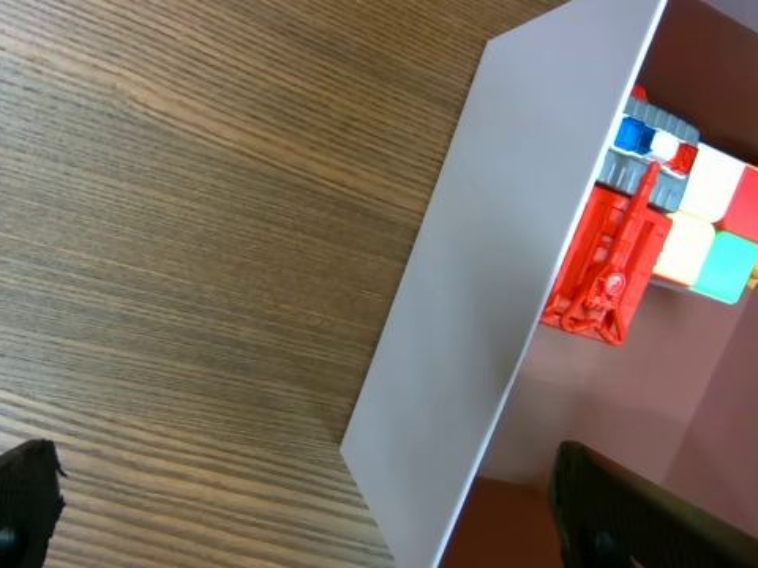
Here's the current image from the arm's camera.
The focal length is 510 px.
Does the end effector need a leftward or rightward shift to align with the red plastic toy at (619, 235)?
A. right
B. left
A. right

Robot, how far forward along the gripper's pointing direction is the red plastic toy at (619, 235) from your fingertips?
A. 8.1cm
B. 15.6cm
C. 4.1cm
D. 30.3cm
A. 8.1cm

